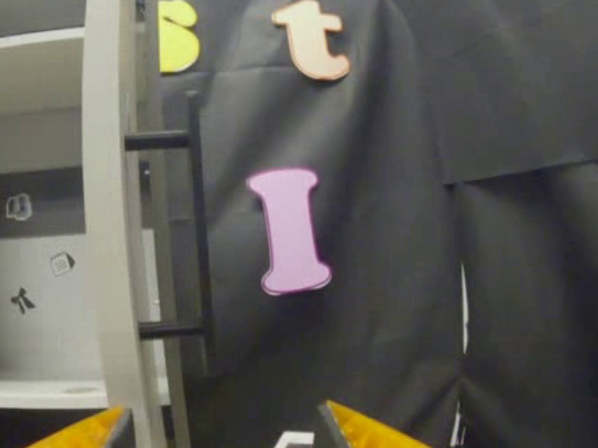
> 50 centimetres — is the point at (190,6) closer than that to the camera?
no
> So how far away from us is the point at (459,27) in this picture? Tell me briefly.
About 97.0 centimetres from the camera.
> From where this photo was taken, how far away is the point at (411,252)? Tell me briefly.
107.9 centimetres, roughly.
> Which of the point at (525,153) or the point at (22,279) is the shorter distance from the camera? Tell me briefly.
The point at (22,279) is closer to the camera.
> How far does the camera sit from the point at (284,378)? Tell me briefly.
Depth: 97.6 centimetres.
> Depth of the point at (384,353) from the viewer? Tell me briefly.
105.8 centimetres or so.
> Report the point-to-point distance between the point at (384,353) and the point at (22,279). Tell me briefly.
Estimated: 86.1 centimetres.
